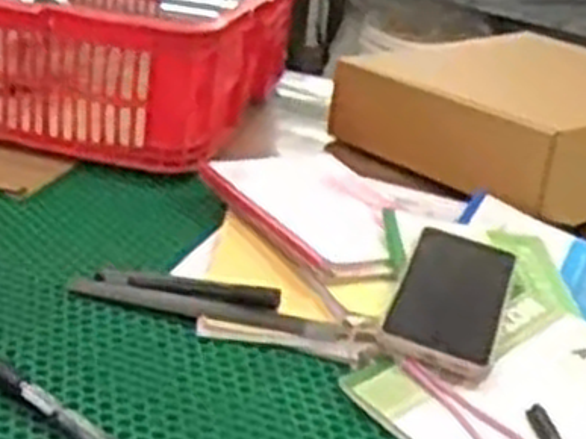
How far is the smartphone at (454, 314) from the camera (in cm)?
80.5
